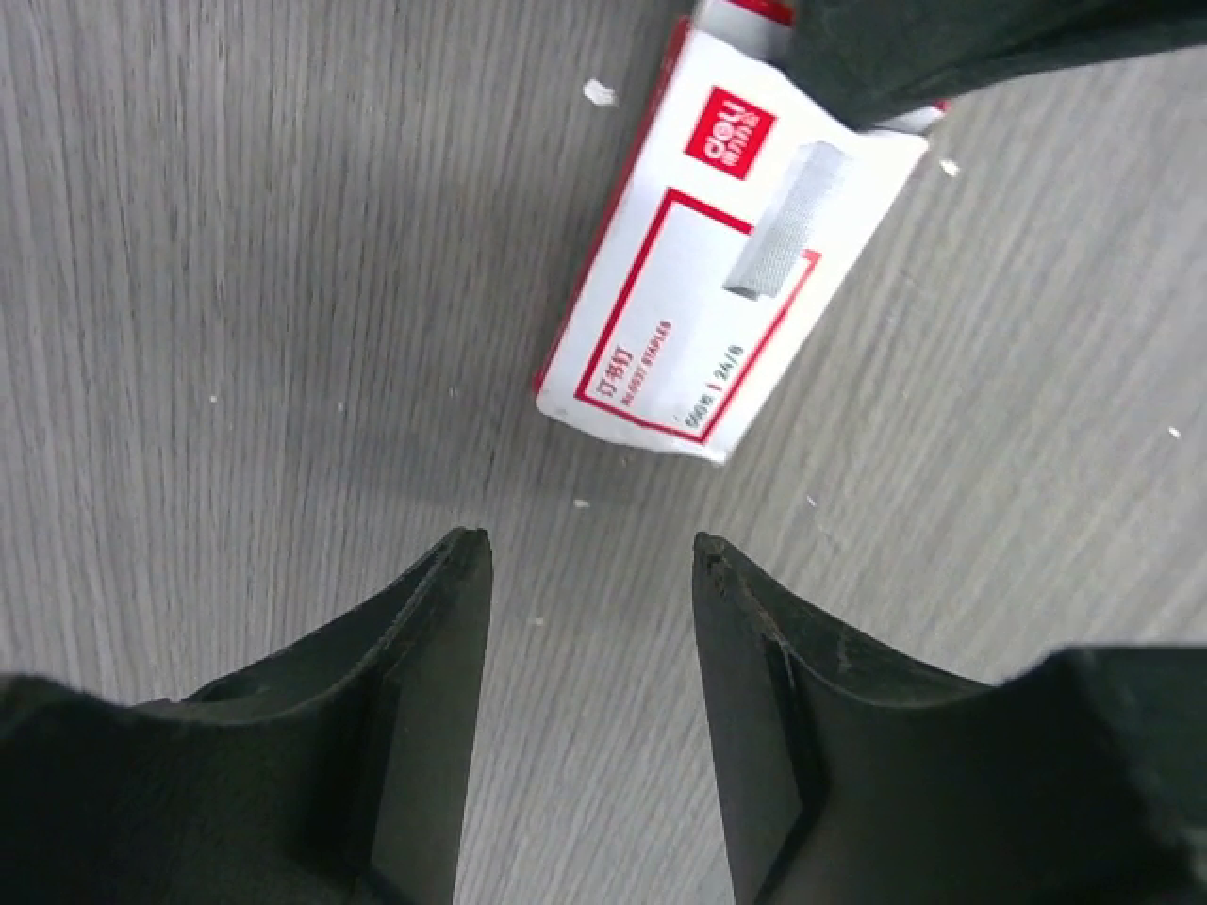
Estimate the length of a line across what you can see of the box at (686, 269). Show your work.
True size ≈ 6.6 cm
Endpoints: (584, 431), (800, 90)
Apparent size = √((800 - 584)² + (431 - 90)²) = 404 px
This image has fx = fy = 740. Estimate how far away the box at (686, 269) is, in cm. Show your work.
Depth = focal length · true size / apparent size = 740 · 6.6 / 404 = 12.1 cm
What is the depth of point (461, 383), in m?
0.147
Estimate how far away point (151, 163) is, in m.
0.128
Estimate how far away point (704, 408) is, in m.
0.136
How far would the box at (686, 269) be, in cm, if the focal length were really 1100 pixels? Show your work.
Depth = focal length · true size / apparent size = 1100 · 6.6 / 404 = 18.0 cm
